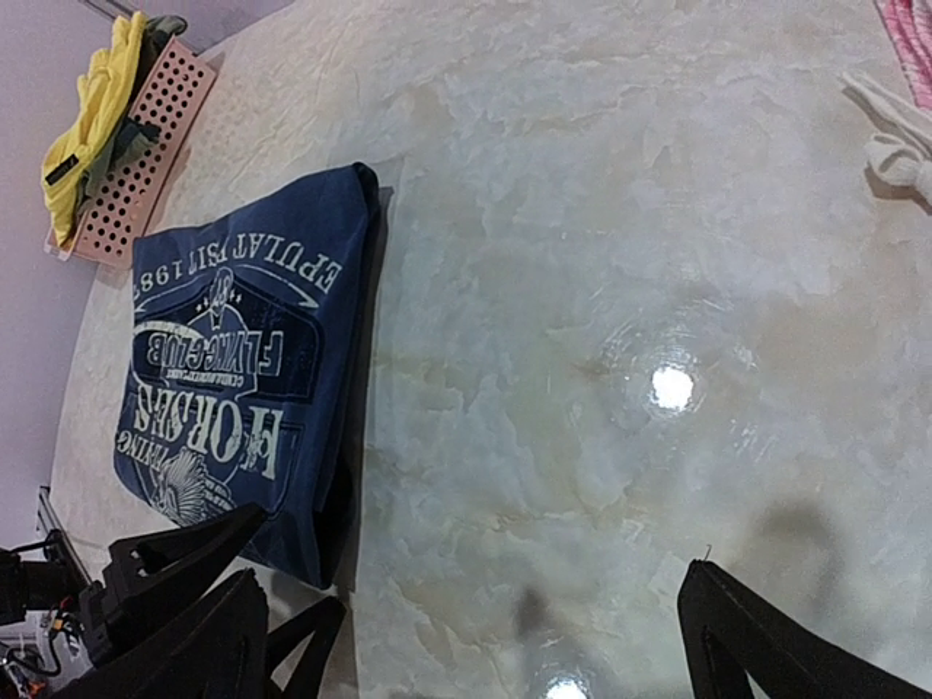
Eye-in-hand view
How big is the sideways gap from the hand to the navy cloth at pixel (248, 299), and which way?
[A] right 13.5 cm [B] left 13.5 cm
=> [B] left 13.5 cm
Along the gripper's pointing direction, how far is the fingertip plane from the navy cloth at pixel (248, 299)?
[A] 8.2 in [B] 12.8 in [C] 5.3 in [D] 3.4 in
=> [A] 8.2 in
